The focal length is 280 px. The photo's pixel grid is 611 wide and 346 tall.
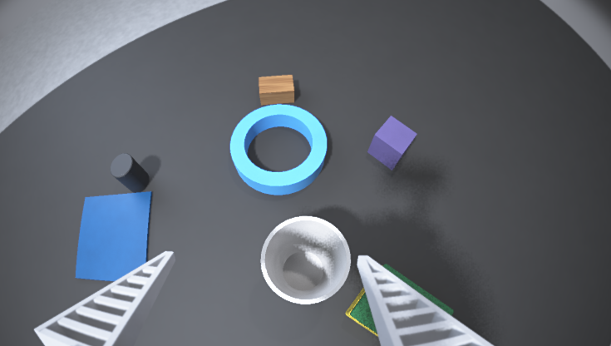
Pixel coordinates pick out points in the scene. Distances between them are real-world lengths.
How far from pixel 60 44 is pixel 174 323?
2778 millimetres

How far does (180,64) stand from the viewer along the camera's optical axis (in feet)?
1.296

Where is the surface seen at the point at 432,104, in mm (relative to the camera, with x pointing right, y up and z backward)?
(186, 99, -369)

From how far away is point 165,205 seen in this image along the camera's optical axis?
289 millimetres

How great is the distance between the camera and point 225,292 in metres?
0.251

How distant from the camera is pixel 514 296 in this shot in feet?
0.814

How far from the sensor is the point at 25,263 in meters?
0.235

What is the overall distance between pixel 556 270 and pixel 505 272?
0.109m

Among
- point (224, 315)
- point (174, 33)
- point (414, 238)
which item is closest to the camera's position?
point (224, 315)

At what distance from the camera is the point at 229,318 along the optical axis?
0.239 metres

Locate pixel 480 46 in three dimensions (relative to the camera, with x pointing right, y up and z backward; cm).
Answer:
(36.6, 25.9, -45.6)

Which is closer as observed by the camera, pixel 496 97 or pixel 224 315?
pixel 224 315

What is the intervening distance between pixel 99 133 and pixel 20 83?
250.6 centimetres

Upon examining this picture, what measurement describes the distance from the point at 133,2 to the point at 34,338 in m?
2.616

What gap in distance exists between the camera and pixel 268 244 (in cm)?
19.9

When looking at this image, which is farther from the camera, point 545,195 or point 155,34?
point 155,34

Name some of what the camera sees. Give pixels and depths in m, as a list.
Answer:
- cup (305, 259): 0.266 m
- cylinder (130, 173): 0.261 m
- cube (391, 142): 0.291 m
- block (276, 90): 0.339 m
- tile (113, 235): 0.265 m

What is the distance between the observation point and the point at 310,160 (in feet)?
0.962
